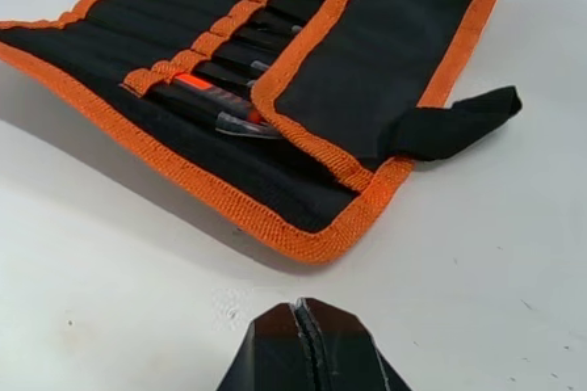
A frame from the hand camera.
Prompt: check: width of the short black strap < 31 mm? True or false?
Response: True.

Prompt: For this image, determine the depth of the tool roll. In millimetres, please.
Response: Roughly 202 mm.

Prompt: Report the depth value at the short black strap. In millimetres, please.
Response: The short black strap sits about 186 mm away.

